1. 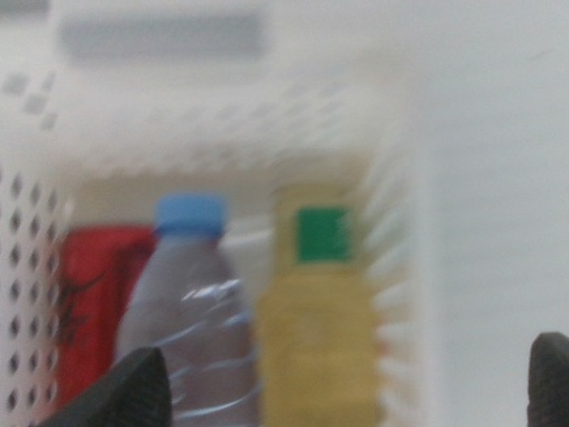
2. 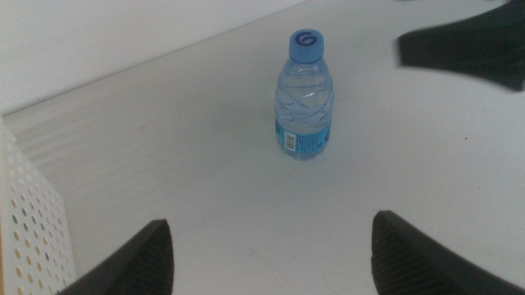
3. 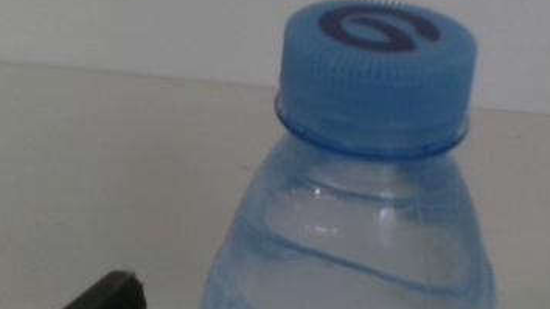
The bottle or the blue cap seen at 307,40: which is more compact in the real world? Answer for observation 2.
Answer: The blue cap.
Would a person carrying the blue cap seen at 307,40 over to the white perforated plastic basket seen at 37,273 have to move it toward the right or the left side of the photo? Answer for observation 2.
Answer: Left.
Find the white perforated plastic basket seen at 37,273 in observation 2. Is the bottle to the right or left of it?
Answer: Right.
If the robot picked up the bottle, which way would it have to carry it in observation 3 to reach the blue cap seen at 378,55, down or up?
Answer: Up.
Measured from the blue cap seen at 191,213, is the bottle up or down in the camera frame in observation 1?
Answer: Down.
